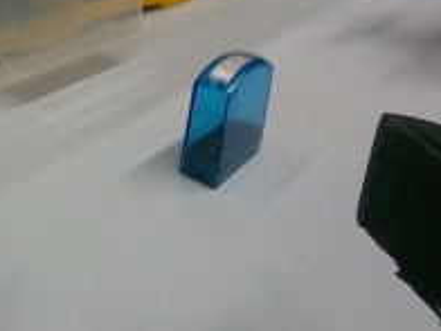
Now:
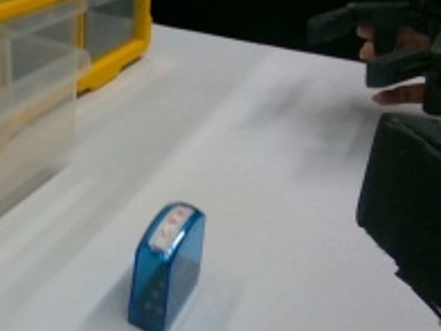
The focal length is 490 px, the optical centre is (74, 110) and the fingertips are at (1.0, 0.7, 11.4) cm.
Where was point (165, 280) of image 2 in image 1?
[221, 137]
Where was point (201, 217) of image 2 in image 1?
[266, 67]
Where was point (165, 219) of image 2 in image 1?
[227, 60]
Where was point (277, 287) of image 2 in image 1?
[349, 163]
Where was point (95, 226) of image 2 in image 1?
[154, 103]
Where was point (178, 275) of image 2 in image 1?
[235, 136]
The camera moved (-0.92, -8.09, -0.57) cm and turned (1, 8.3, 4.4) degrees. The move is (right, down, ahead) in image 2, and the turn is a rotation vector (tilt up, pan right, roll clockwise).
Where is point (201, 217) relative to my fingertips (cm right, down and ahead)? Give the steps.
Match in image 1: (266, 67)
Lens distortion: small
Without the rotation = (266, 67) rotated by (-1, -8.3, -4.4) degrees = (185, 66)
Parallax in y = 66 − 217 = -151 px
Pixels from centre = 66 − 110 = -44 px
Depth = (focal length × move down − pixels from centre × move ahead) / parallax = (490 × (-8.09) − (-44) × (-0.57)) / (-151) = (-3964.1 − 25.08) / (-151) = -3989.18 / (-151) = 26.4 cm
Right of the camera = (x − centre x) × depth / focal length = (201 − 74) × 26.4 / 490 = 6.8 cm
Down from the camera = (y − centre y) × depth / focal length = (217 − 110) × 26.4 / 490 = 5.8 cm
From the fingertips = (right, down, depth) − fingertips = (6.8, 5.8, 26.4) − (1.0, 0.7, 11.4) = (5.8, 5.1, 15.0) cm
Would closing now pinch that exact spot? no
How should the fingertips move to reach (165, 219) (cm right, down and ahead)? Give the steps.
Match in image 1: (227, 60)
Lens distortion: small
Without the rotation = (227, 60) rotated by (-1, -8.3, -4.4) degrees = (148, 62)
Parallax in y = 62 − 219 = -157 px
Pixels from centre = 62 − 110 = -48 px
Depth = (focal length × move down − pixels from centre × move ahead) / parallax = (490 × (-8.09) − (-48) × (-0.57)) / (-157) = (-3964.1 − 27.36) / (-157) = -3991.46 / (-157) = 25.4 cm
Right of the camera = (x − centre x) × depth / focal length = (165 − 74) × 25.4 / 490 = 4.7 cm
Down from the camera = (y − centre y) × depth / focal length = (219 − 110) × 25.4 / 490 = 5.7 cm
From the fingertips = (right, down, depth) − fingertips = (4.7, 5.7, 25.4) − (1.0, 0.7, 11.4) = (3.7, 5.0, 14.0) cm
Would closing now pinch that exact spot? no
